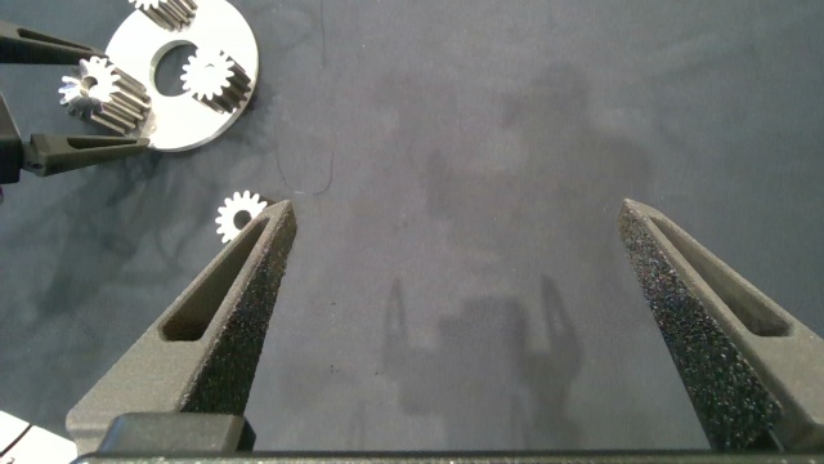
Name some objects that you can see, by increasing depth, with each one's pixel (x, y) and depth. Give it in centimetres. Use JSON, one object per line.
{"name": "small metal gear", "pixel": [238, 210], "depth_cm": 29.8}
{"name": "small metal gear", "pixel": [215, 80], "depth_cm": 30.7}
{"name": "small metal gear", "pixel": [97, 90], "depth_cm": 31.2}
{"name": "round metal plate", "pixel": [180, 123], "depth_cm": 33.5}

